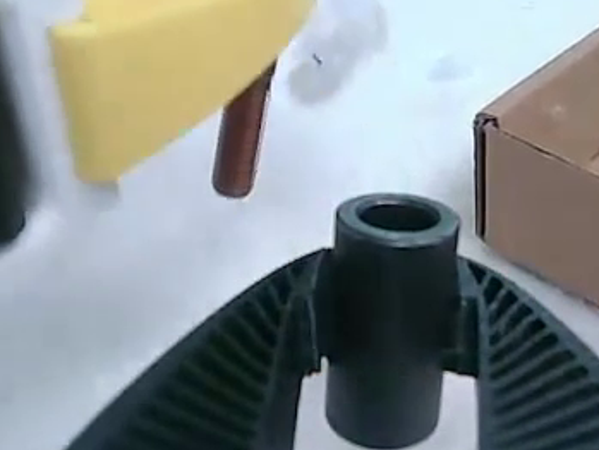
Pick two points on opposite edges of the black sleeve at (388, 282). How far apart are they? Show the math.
True size ≈ 4.1 cm
Edges: (388, 193), (388, 449)
Size in the image = 449 − 193 = 256 px
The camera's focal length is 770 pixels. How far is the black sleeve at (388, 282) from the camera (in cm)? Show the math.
Depth = focal length × true size / size in the image = 770 × 4.1 / 256 = 12.3 cm
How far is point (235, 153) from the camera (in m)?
0.167
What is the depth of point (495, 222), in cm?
20.9
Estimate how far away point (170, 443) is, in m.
0.086
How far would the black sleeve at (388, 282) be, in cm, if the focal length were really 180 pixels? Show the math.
Depth = focal length × true size / size in the image = 180 × 4.1 / 256 = 2.9 cm
